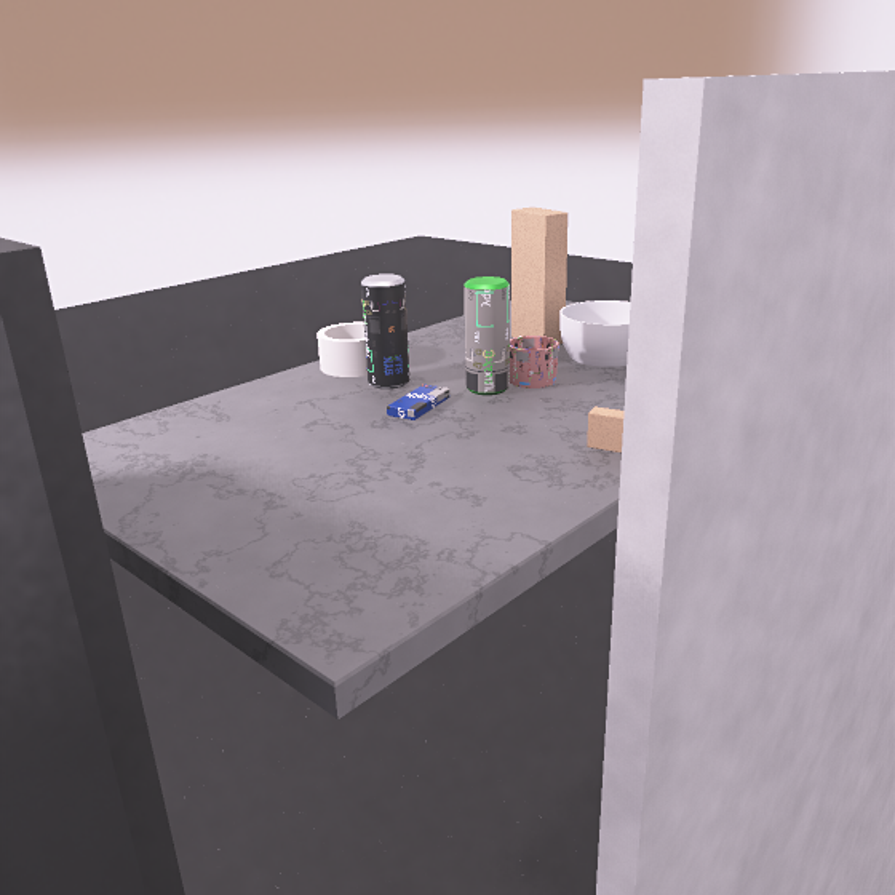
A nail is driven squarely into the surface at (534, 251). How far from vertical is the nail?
90 deg
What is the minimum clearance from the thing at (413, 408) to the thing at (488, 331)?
2.7 cm
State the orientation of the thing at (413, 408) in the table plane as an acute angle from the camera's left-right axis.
61 deg
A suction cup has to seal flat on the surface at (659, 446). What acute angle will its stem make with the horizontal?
0 deg
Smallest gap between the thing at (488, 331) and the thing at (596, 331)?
11.7 cm
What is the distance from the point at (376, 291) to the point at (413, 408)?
15.4 cm
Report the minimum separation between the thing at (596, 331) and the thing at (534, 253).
1.4 cm
